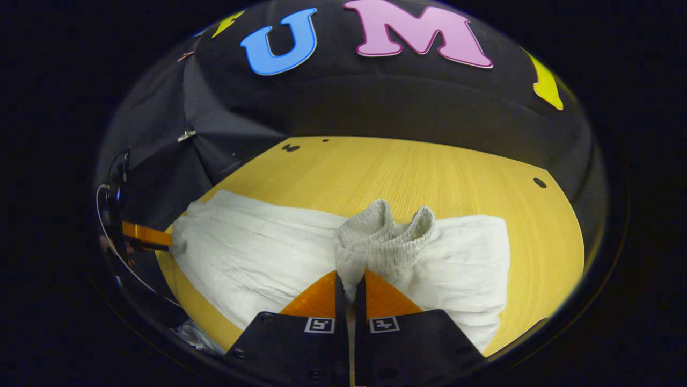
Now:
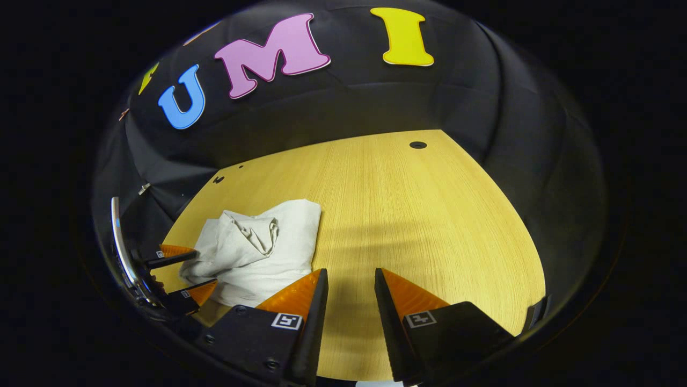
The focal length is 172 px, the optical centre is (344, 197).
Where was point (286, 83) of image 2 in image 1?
[435, 65]
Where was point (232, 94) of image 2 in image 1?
[361, 50]
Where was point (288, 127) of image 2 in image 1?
[423, 109]
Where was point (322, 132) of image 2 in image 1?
[456, 128]
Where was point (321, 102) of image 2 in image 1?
[468, 97]
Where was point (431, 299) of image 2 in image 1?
on the gripper
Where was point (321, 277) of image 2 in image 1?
on the gripper
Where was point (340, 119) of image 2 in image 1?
[479, 121]
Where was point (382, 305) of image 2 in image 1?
on the gripper
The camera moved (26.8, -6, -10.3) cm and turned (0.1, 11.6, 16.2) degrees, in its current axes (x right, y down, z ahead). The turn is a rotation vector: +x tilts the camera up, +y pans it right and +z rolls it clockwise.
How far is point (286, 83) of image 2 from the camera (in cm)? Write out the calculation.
In image 1: (435, 65)
Lens distortion: too large to triangulate
Estimated depth ≈ 42.2 cm
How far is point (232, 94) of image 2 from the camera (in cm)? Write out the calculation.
In image 1: (361, 50)
Lens distortion: too large to triangulate
Estimated depth ≈ 42.3 cm
